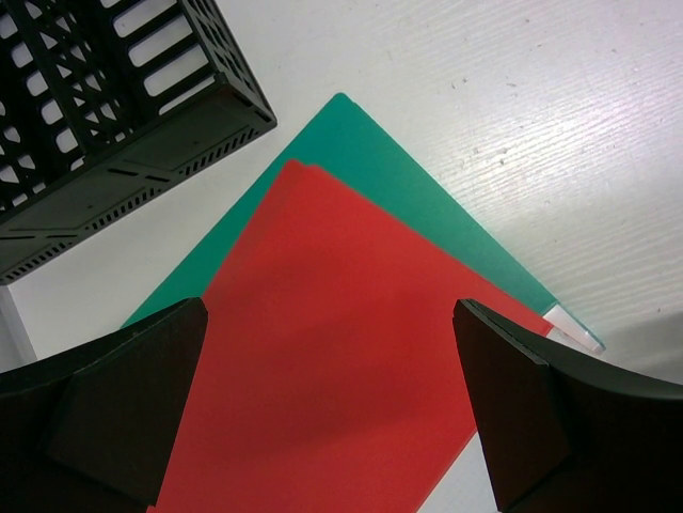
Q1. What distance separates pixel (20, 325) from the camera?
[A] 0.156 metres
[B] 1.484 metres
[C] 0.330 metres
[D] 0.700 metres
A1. [C]

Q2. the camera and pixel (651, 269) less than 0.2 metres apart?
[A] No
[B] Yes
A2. [A]

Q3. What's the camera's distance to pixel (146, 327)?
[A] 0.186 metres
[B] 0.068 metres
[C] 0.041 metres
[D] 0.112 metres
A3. [D]

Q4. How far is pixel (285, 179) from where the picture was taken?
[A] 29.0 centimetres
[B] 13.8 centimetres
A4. [A]

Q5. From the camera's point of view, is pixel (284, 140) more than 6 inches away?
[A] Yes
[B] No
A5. [A]

